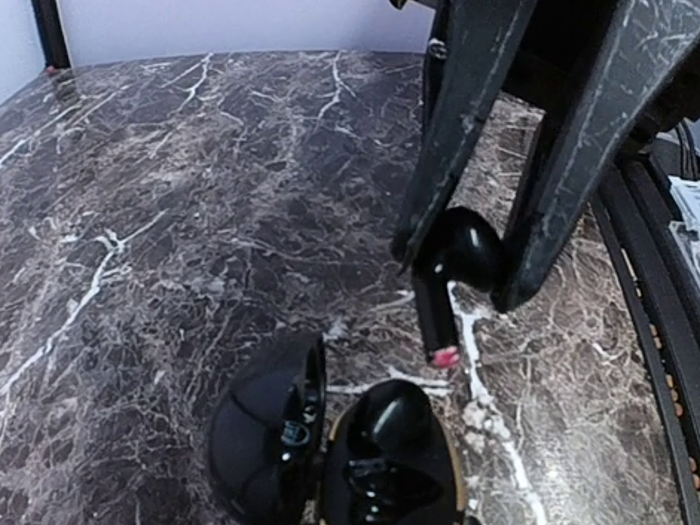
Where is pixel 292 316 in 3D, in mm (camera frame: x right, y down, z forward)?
(-32, 29, 277)

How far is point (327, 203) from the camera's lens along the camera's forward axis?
1.161 ft

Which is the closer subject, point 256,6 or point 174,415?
point 174,415

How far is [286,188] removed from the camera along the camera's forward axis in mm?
369

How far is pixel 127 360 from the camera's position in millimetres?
255

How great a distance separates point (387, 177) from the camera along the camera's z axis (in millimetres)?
376

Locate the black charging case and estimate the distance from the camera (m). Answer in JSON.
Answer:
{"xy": [390, 513], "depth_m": 0.065}

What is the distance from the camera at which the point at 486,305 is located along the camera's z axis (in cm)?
27.7

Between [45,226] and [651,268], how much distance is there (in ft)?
1.45

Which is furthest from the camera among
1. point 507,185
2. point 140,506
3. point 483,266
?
point 507,185

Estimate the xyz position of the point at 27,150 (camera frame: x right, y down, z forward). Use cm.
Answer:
(-33.8, -11.7, 45.4)

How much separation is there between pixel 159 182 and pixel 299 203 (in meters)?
0.12

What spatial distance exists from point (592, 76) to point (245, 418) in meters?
0.08

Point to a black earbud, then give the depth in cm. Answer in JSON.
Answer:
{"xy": [458, 246], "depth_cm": 8.6}

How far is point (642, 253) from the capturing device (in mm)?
303

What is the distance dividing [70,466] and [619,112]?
254mm

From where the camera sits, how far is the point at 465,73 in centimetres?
8.3

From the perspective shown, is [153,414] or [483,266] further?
[153,414]

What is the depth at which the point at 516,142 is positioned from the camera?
1.369 ft
